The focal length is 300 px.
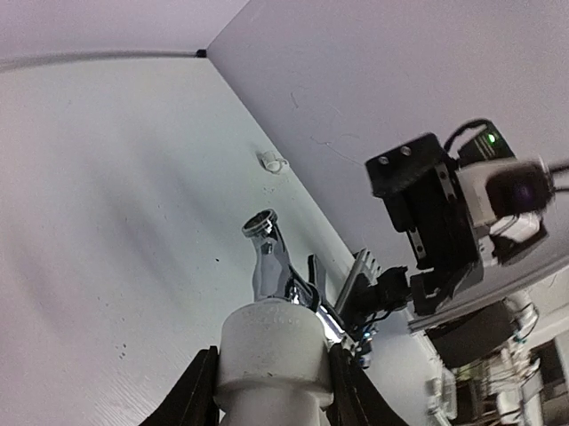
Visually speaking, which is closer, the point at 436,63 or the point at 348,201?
the point at 436,63

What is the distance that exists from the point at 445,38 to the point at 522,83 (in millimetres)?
208

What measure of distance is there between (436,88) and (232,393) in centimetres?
72.3

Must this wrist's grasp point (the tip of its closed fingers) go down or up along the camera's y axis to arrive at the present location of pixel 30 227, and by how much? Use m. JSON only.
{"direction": "up", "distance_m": 0.028}

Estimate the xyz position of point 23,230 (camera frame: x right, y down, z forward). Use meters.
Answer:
(-0.304, 0.027, 0.274)

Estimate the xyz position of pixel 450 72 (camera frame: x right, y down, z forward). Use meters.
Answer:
(0.394, -0.309, 0.565)

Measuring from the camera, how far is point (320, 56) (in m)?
0.684

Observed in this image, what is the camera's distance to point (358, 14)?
60.2cm

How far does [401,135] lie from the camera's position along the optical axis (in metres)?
0.673

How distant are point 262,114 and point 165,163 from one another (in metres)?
0.386

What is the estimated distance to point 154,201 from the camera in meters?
0.443

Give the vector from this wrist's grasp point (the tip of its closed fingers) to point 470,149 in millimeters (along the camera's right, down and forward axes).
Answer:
(199, -112, 171)

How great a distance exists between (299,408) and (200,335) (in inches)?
14.28

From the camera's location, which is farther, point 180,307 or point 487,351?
point 487,351

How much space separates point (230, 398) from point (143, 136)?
19.67 inches

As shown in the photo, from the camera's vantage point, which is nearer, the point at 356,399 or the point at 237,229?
the point at 356,399

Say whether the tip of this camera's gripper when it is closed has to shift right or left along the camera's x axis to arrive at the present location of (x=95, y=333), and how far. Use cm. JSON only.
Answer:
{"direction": "left", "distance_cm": 21.1}

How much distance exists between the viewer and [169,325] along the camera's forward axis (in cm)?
36.3

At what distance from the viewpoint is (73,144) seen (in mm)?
375

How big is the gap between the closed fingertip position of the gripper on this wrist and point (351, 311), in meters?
0.607

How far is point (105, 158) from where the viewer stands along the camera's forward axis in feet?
1.340

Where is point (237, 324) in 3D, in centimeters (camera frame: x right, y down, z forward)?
(-1.2, 3.7, 9.0)

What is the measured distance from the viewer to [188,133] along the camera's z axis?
573 mm

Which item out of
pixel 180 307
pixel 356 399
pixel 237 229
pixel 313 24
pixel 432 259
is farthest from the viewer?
pixel 313 24

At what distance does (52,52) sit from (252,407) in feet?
2.095

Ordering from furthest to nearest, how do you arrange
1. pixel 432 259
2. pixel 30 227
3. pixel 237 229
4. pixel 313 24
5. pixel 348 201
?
pixel 348 201 → pixel 313 24 → pixel 237 229 → pixel 30 227 → pixel 432 259

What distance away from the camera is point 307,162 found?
2.640 feet
